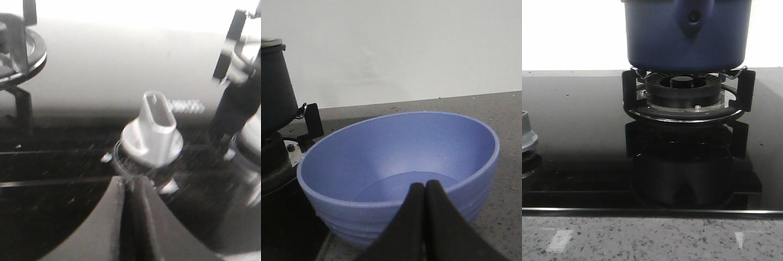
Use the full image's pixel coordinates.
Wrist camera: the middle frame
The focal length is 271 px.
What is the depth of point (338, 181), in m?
0.239
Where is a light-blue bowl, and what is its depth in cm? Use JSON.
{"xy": [400, 172], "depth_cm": 28.1}
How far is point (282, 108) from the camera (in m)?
0.301
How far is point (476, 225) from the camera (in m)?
0.226
